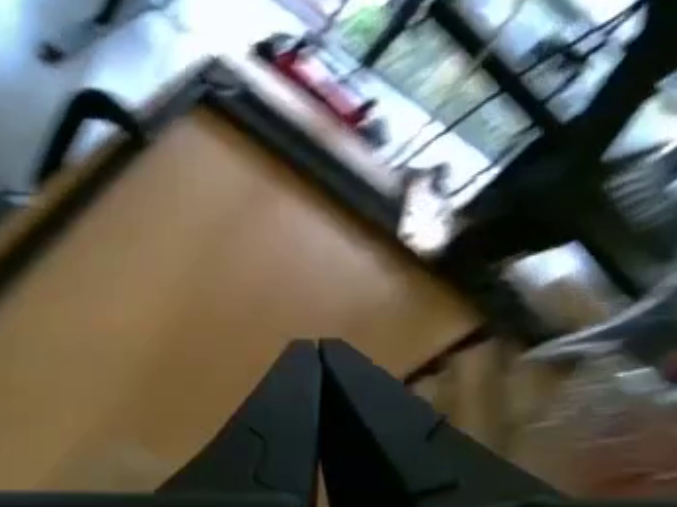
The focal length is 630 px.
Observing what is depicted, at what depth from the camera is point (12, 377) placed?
36.3 cm

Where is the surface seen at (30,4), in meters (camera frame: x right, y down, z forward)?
(-1.054, -0.854, 2.032)

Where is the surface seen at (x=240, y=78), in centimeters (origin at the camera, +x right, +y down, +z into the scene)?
(-11.6, -20.5, 73.5)

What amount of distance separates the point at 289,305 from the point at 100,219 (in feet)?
0.624

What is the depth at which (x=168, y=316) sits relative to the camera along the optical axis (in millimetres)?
479

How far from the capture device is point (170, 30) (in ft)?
8.411

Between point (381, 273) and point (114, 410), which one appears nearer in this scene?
point (114, 410)

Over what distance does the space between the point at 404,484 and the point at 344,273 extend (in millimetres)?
618

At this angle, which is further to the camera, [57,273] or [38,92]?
[38,92]

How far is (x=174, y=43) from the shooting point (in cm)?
251.7

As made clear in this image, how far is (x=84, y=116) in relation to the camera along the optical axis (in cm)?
52.8

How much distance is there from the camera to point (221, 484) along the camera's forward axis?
0.058 m

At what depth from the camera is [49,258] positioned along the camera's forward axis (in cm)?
43.6

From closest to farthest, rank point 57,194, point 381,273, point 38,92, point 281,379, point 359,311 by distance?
point 281,379, point 57,194, point 359,311, point 381,273, point 38,92

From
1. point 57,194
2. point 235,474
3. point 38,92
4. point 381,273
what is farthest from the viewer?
point 38,92

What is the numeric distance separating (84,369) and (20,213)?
125 millimetres

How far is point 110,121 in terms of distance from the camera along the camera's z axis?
543mm

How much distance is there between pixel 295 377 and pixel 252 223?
546 millimetres

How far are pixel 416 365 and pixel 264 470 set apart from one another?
0.612 metres

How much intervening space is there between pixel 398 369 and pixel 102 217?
0.322m

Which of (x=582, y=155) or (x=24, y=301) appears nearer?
(x=24, y=301)

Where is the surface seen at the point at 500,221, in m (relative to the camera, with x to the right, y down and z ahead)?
(0.172, -0.035, 0.714)

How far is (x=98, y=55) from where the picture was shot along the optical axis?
2116mm
